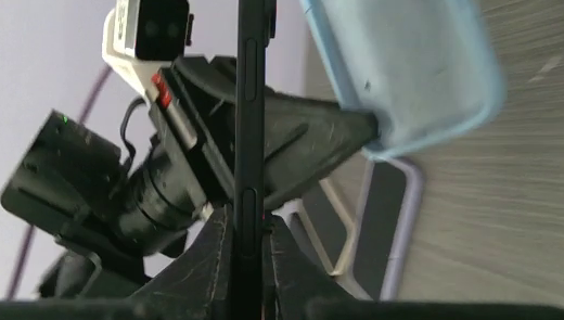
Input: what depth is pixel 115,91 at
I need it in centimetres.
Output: It's roughly 70.5 centimetres from the lens.
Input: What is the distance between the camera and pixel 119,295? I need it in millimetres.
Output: The camera is 302 millimetres from pixel 119,295.
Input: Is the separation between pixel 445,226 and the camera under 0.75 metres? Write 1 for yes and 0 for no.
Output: 1
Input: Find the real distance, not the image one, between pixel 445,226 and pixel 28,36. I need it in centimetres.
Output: Approximately 61.1 centimetres.
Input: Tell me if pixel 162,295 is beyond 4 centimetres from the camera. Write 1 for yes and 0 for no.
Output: 1
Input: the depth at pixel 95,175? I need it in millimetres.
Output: That's 295 millimetres.
